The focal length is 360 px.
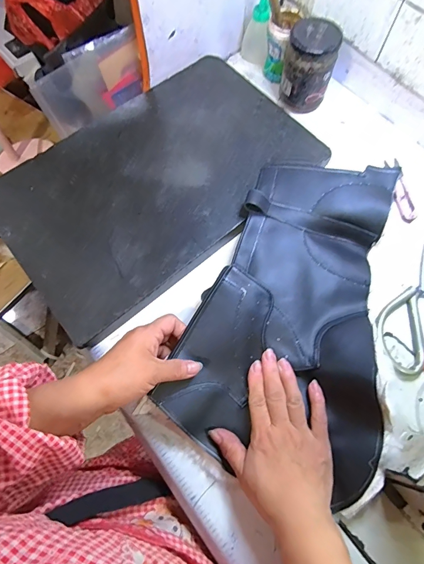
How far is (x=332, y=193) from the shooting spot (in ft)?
1.396

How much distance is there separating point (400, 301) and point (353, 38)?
384 millimetres

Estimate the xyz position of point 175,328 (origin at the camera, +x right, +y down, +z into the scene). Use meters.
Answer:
(-0.038, 0.049, 0.375)

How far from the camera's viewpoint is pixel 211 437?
35.4cm

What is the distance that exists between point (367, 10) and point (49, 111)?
44.6 centimetres

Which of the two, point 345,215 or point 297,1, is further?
point 297,1

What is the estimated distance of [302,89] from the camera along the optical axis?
48.7 centimetres

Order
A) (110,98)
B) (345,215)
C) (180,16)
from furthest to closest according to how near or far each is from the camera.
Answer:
(110,98) → (180,16) → (345,215)

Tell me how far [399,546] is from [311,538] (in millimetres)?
112

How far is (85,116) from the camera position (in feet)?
1.726

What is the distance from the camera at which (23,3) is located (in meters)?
0.560

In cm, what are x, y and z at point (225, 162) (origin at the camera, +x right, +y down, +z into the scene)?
(1.7, -15.4, 46.3)

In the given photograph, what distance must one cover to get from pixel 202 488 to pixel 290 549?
98mm

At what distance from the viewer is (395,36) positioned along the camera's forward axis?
1.533 ft

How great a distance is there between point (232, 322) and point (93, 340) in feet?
0.510

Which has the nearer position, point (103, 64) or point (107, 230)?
point (107, 230)

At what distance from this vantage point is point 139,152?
0.473 metres

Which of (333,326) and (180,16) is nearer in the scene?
(333,326)

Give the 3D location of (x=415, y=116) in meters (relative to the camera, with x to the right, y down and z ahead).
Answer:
(0.281, -0.228, 0.496)

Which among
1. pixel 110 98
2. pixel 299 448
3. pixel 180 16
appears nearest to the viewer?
pixel 299 448

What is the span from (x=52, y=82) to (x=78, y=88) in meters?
0.038

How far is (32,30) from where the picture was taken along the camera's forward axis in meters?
0.602

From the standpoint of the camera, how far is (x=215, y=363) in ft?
1.229
